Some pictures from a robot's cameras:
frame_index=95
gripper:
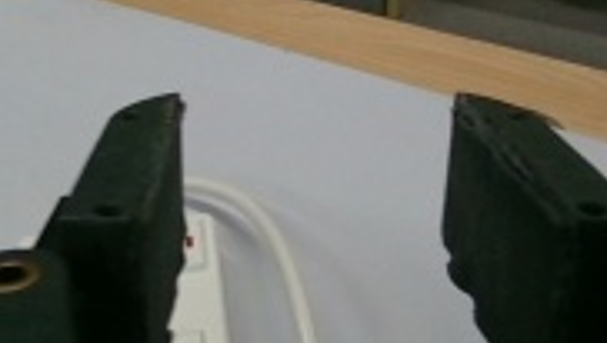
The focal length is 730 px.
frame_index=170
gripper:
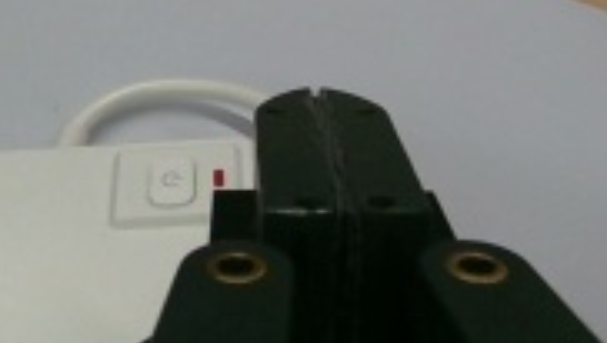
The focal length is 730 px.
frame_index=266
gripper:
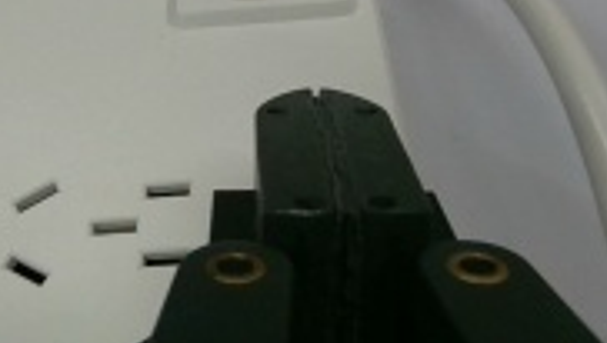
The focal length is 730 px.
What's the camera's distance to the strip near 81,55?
141 millimeters.
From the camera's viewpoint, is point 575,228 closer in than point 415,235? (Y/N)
N.
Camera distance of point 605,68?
169 millimeters.
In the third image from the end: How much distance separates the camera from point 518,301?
86 millimeters.
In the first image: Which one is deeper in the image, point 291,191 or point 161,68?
Point 161,68.
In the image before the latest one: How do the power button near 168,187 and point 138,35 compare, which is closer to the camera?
The power button near 168,187.
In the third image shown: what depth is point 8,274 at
118 millimeters.
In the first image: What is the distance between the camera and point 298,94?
423 millimeters.
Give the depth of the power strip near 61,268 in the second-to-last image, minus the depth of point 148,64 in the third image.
56 millimeters.
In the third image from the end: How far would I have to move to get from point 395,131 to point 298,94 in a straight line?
63 millimeters.
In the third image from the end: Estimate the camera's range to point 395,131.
397 millimeters.
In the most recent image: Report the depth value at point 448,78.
169 millimeters.
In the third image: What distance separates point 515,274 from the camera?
70 millimeters.
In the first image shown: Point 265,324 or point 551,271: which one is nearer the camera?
Point 551,271.
